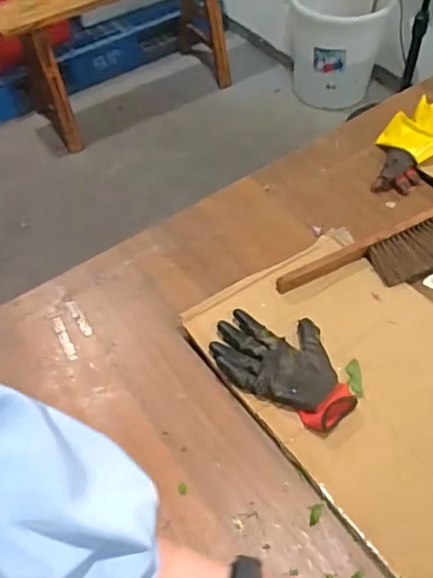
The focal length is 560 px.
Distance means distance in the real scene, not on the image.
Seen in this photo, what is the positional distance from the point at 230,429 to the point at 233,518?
11.5cm

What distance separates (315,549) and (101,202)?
1739mm

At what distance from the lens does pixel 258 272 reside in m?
0.86

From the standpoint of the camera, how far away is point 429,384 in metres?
0.74

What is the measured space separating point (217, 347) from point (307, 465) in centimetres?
19.2

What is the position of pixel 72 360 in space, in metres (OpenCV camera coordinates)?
(-0.206, 0.103, 0.788)

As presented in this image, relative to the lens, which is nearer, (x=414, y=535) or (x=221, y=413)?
(x=414, y=535)

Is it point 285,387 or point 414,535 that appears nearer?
point 414,535

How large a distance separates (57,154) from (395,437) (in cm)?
199.3

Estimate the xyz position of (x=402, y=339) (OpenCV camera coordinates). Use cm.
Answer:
(26.5, 7.3, 79.3)

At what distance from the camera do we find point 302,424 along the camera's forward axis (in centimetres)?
69.7

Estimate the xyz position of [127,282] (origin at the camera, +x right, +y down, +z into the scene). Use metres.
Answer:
(-0.138, -0.009, 0.871)

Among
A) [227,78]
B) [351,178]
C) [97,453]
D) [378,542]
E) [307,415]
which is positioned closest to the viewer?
[97,453]

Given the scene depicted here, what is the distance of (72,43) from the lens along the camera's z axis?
2574 mm

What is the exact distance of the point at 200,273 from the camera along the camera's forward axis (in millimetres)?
892

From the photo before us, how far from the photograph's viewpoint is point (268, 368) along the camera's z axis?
28.41 inches

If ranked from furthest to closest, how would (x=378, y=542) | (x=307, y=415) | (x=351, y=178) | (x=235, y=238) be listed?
(x=351, y=178)
(x=235, y=238)
(x=307, y=415)
(x=378, y=542)

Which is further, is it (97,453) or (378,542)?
(378,542)

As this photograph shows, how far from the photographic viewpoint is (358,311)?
2.698 ft

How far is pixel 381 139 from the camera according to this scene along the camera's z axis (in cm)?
111.4

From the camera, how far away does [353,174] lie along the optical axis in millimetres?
1051

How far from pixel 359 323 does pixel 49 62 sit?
190.5cm

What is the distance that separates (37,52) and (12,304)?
164.9 centimetres
